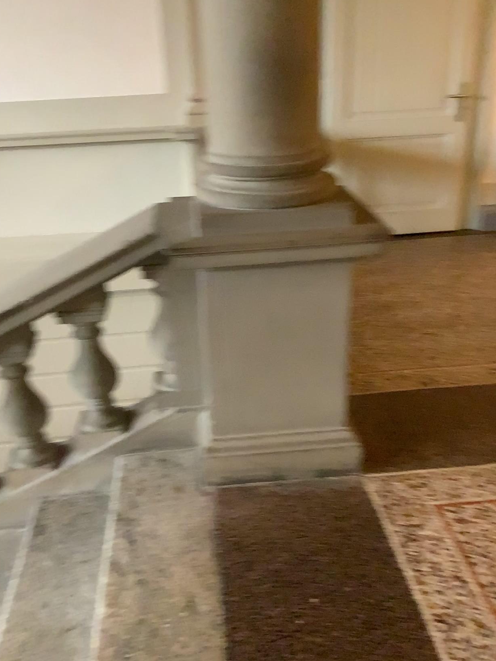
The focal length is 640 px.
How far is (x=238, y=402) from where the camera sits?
2207 millimetres

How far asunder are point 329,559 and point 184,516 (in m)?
0.50

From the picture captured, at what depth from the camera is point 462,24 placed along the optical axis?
4.40 m

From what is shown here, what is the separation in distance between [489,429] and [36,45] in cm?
374

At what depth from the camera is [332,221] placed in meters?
1.96

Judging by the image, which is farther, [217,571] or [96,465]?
[96,465]

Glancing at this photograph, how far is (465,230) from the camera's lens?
499 cm

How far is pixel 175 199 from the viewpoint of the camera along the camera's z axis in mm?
2146

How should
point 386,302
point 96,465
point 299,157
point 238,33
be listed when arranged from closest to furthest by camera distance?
1. point 238,33
2. point 299,157
3. point 96,465
4. point 386,302

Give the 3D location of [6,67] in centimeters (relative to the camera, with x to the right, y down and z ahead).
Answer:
(-164, -179, 433)

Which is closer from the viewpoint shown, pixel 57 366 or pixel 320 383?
pixel 320 383

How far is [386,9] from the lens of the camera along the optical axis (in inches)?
171

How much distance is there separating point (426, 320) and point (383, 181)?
1.67 m

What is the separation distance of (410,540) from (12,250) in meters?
3.77

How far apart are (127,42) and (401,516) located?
3630 mm

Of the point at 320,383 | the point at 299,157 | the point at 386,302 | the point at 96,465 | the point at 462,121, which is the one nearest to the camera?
the point at 299,157

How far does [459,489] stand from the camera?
222 centimetres

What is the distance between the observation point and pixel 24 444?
8.30 feet

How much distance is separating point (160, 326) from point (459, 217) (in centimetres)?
329

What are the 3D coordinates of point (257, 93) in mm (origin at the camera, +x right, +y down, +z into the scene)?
(26, -686, 1864)

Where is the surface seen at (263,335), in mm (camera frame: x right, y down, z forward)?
(49, 17, 2107)

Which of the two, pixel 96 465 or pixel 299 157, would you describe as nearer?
pixel 299 157

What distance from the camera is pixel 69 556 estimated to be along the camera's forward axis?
2.21 metres
